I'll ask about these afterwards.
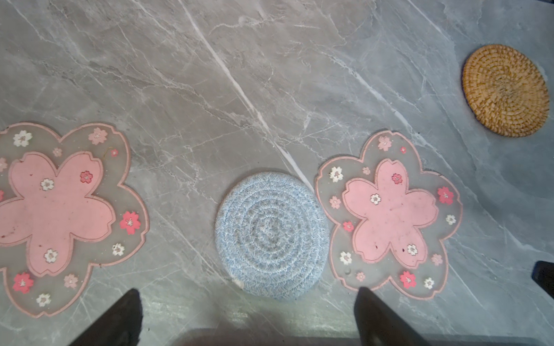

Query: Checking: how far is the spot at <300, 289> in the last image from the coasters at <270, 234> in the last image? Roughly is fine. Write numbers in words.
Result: two inches
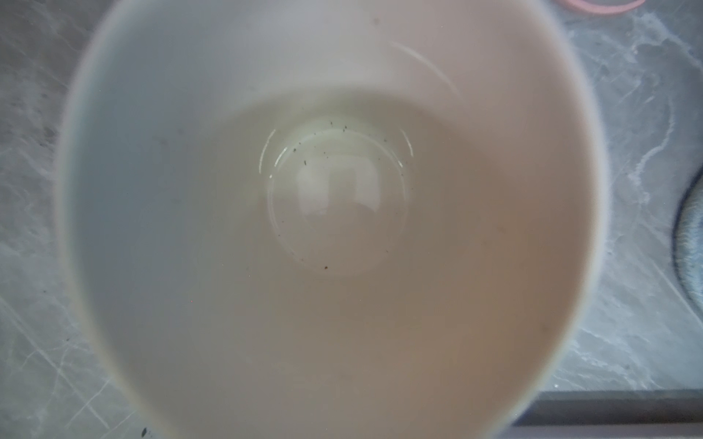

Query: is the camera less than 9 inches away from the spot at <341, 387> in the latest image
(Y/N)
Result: Y
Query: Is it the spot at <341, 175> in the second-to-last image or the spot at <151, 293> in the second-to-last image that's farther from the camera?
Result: the spot at <341, 175> in the second-to-last image
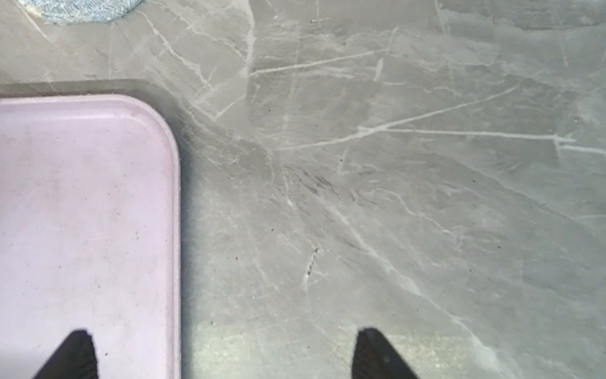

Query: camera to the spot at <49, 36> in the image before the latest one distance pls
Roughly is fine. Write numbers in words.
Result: five inches
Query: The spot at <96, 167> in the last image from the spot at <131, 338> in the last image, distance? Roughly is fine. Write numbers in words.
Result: three inches
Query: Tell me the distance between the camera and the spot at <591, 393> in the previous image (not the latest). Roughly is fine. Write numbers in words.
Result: five inches
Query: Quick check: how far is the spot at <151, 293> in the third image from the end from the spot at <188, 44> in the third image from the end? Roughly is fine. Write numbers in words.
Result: nine inches
